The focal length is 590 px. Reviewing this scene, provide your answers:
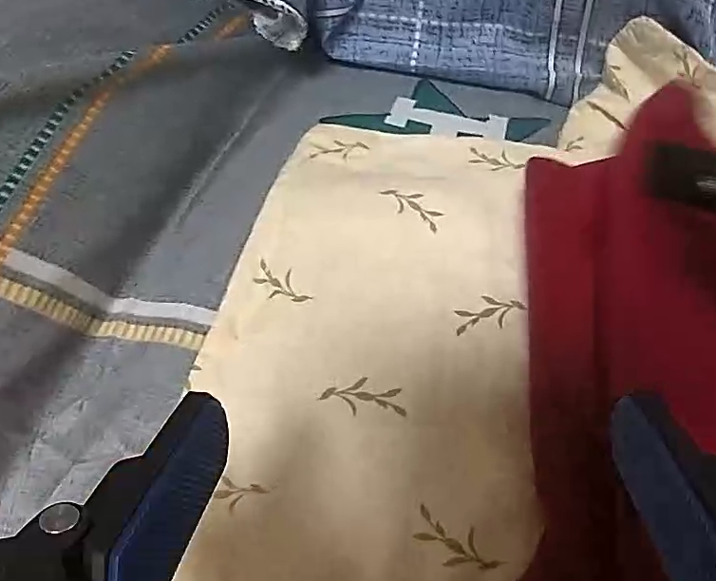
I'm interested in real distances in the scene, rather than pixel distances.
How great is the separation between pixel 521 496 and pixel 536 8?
0.226m

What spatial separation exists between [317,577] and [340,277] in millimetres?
99

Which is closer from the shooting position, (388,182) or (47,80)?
(47,80)

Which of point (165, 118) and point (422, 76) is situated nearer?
point (165, 118)

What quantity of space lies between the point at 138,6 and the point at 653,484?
0.232m

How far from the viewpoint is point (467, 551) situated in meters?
0.144

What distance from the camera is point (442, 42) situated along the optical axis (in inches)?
11.07

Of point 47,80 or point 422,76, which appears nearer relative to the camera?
point 47,80

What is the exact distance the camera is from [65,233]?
18.1 cm

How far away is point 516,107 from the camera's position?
0.912ft

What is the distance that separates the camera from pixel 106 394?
18.4 cm

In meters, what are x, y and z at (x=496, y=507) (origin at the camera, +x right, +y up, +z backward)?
(0.037, -0.060, -0.150)

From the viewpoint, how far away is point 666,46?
231 mm

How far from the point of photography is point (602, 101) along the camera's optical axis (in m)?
0.261

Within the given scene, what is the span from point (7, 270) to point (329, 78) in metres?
0.188

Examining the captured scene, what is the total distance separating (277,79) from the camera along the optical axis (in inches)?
10.66

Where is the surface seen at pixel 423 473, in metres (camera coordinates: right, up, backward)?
(0.017, -0.051, -0.158)
